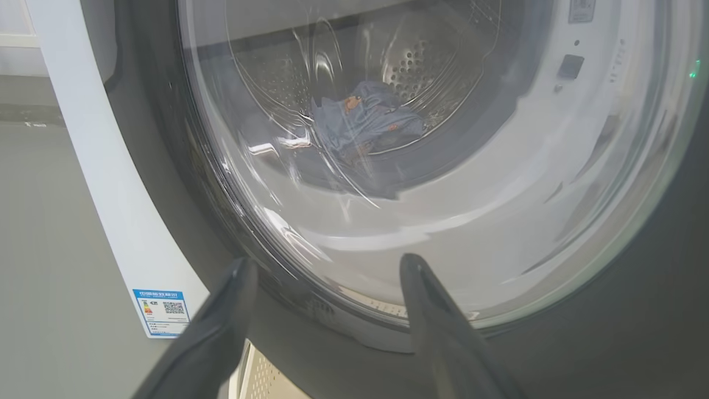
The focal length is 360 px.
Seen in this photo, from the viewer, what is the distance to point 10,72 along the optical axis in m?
1.023

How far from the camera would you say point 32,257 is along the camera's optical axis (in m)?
0.636

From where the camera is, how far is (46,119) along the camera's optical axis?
0.950 metres

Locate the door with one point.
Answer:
(641, 312)

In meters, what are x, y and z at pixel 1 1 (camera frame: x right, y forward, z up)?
(-0.945, 0.879, 0.534)

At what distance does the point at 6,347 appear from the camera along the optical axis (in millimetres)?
497

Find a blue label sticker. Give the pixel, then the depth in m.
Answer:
[163, 310], 0.496 m

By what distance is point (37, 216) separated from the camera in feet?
2.333

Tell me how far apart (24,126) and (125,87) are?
98.9 cm

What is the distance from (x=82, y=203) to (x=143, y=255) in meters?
0.459

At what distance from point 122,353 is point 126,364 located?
2.1 cm

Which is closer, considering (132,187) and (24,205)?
(132,187)

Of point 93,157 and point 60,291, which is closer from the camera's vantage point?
point 93,157

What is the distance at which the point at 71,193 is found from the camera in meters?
0.770

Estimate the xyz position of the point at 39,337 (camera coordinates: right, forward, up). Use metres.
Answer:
(-0.484, 0.519, -0.213)

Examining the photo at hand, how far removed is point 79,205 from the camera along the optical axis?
746mm

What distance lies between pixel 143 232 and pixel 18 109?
904 mm

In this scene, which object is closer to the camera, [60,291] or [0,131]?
[60,291]

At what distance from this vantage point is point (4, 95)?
3.142 feet
